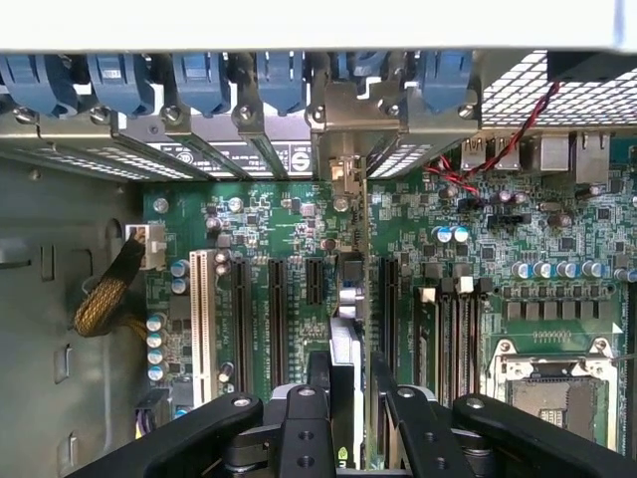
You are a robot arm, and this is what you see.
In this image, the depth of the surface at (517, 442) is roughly 8.7 cm.
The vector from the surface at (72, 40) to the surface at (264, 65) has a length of 4.1 cm.
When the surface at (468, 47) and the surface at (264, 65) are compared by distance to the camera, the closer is the surface at (468, 47).
